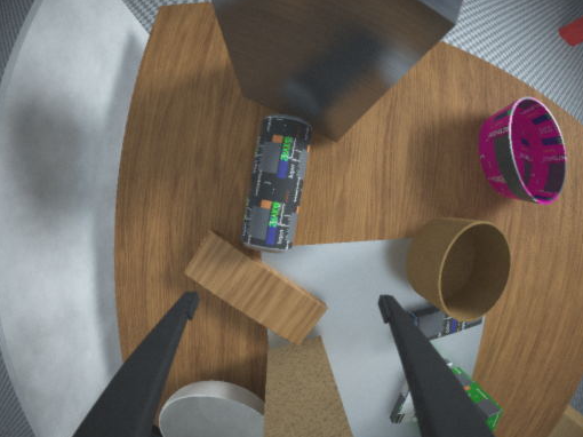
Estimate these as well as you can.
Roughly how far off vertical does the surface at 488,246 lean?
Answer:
about 0 deg
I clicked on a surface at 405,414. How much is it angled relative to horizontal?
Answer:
about 1 deg
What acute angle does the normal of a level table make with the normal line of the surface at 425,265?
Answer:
about 90 deg
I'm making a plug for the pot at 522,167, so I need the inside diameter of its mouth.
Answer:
about 5.5 inches
